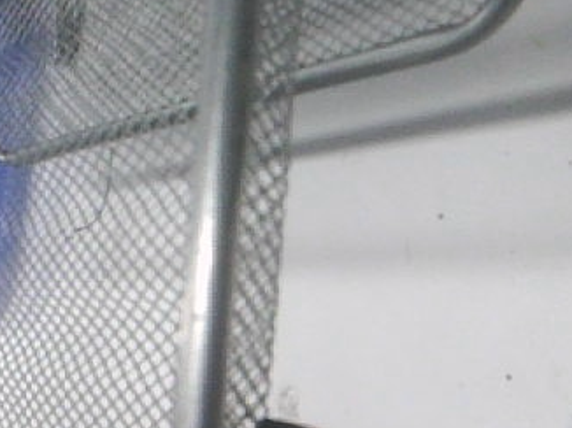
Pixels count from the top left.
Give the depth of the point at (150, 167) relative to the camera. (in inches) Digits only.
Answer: 10.1
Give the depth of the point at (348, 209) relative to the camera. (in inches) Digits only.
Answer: 8.8
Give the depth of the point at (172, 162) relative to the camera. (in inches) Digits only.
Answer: 9.8
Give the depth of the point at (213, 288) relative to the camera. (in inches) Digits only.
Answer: 4.0
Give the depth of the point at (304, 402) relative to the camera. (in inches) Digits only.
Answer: 8.7
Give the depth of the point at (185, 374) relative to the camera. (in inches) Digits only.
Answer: 3.9
